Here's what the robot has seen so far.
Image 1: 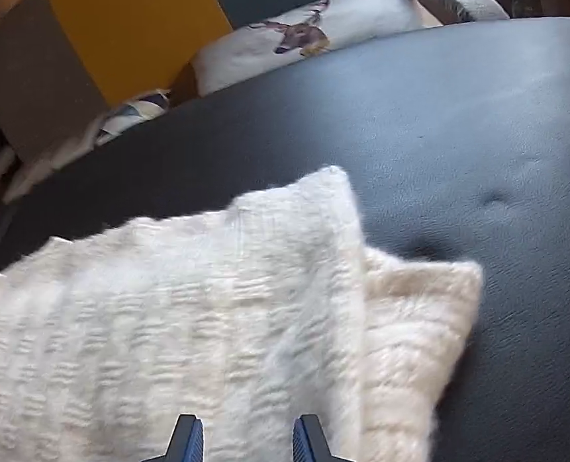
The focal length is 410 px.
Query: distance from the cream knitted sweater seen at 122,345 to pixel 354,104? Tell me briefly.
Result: Going straight from the cream knitted sweater seen at 122,345 to pixel 354,104 covers 25.8cm.
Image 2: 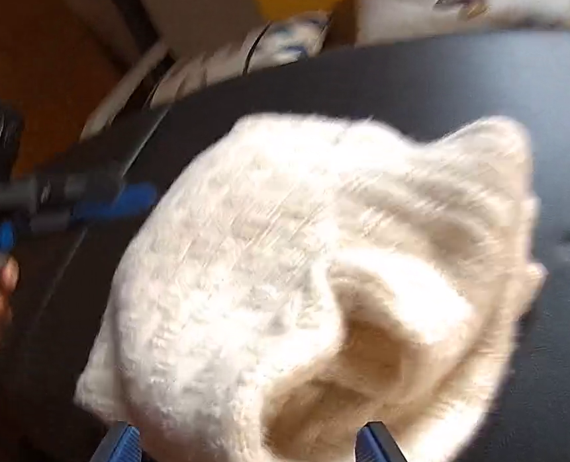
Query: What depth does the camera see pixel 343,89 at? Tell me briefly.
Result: Pixel 343,89 is at a depth of 47.7cm.
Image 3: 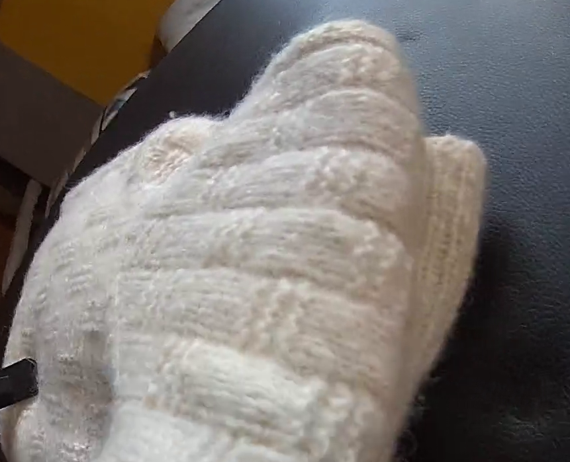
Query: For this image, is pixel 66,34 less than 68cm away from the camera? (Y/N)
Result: N
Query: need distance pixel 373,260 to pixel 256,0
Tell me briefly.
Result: The segment joining pixel 373,260 and pixel 256,0 has a length of 39.2cm.
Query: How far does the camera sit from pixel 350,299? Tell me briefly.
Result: From the lens, pixel 350,299 is about 7.5cm away.
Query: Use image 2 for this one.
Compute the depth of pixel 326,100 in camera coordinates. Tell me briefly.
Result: Pixel 326,100 has a depth from the camera of 47.7cm.
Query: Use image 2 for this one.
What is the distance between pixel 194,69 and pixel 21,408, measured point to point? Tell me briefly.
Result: distance from pixel 194,69 to pixel 21,408 is roughly 95.7cm
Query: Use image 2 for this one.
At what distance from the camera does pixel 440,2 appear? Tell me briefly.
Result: In camera coordinates, pixel 440,2 has a depth of 69.2cm.
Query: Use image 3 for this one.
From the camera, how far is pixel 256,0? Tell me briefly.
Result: Looking through the camera, pixel 256,0 is about 37.6cm away.
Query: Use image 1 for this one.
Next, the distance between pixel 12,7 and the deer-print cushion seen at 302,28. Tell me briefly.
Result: Measured point to point, pixel 12,7 and the deer-print cushion seen at 302,28 are 83.9cm apart.
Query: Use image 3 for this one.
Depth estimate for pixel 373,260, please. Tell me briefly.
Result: From the lens, pixel 373,260 is about 7.8cm away.
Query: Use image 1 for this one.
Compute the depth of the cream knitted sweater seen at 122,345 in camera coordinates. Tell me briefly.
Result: The distance between the lens and the cream knitted sweater seen at 122,345 is 16.6cm.
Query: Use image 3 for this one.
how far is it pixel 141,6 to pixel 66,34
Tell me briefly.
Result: Straight-line distance, pixel 141,6 to pixel 66,34: 21.4cm.
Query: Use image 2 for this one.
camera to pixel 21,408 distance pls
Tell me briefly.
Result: The estimated depth of pixel 21,408 from the camera is 41.0cm.
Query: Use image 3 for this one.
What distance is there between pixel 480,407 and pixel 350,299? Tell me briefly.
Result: A straight line from pixel 480,407 to pixel 350,299 would be 8.1cm long.
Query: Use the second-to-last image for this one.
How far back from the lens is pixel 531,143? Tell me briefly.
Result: Pixel 531,143 lies at roughly 30.0cm from the camera.
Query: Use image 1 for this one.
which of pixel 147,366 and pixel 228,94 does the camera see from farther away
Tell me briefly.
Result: Given pixel 147,366 and pixel 228,94, the farther one from the lens is pixel 228,94.
